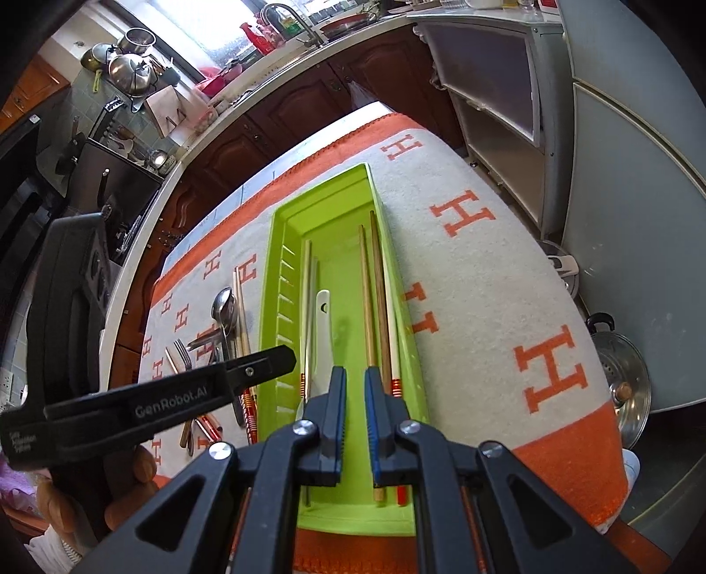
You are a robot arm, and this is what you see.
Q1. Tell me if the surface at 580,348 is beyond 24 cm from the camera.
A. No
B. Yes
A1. A. No

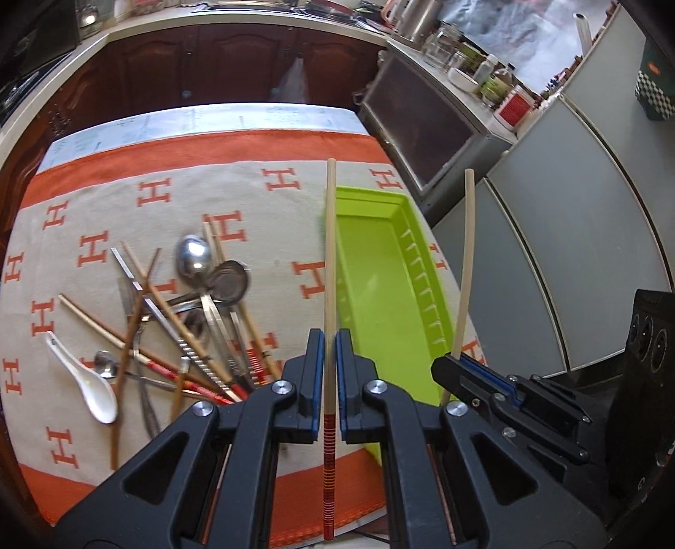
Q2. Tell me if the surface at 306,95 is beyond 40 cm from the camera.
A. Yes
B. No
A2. A. Yes

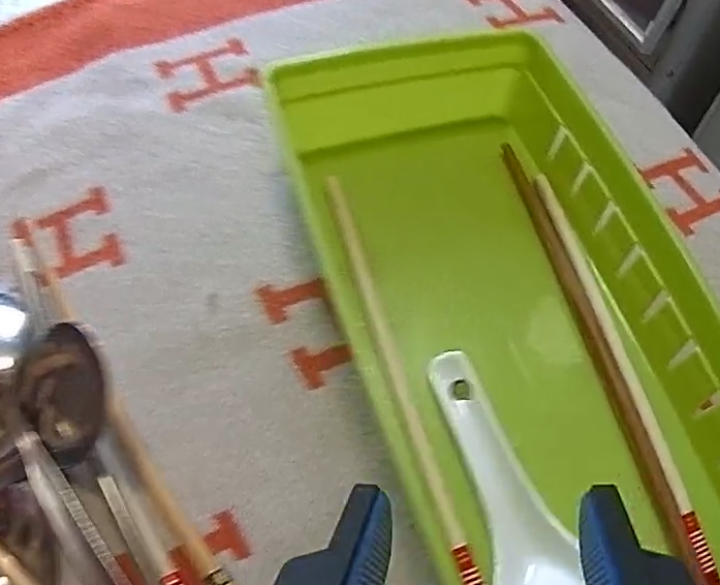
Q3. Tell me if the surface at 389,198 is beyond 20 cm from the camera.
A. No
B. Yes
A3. B. Yes

